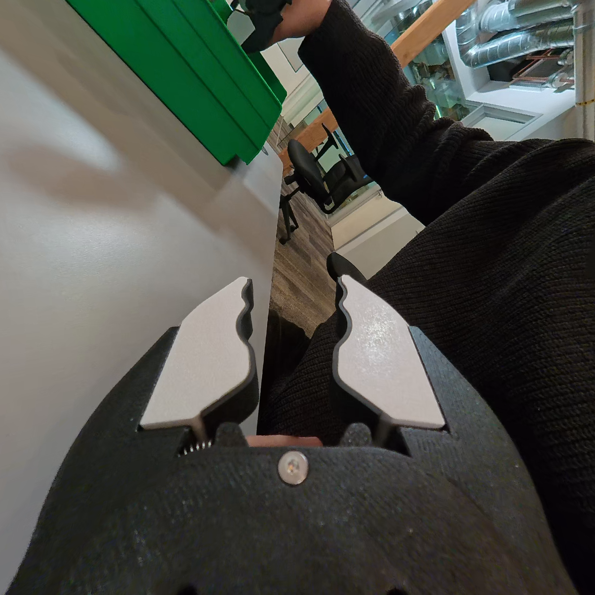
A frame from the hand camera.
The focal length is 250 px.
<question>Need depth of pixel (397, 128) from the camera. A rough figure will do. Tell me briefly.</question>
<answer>I'd estimate 33 centimeters.</answer>
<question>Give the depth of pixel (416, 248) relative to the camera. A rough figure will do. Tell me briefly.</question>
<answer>It's about 29 centimeters away.</answer>
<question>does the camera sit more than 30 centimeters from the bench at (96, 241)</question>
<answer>Nope</answer>
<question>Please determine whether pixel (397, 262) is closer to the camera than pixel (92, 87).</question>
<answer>Nope</answer>
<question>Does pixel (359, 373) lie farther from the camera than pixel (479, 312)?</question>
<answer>Nope</answer>
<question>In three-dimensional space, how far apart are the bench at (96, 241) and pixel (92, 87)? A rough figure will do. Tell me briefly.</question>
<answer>That's roughly 16 centimeters.</answer>
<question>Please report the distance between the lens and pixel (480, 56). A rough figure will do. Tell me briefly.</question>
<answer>I'd say 281 centimeters.</answer>
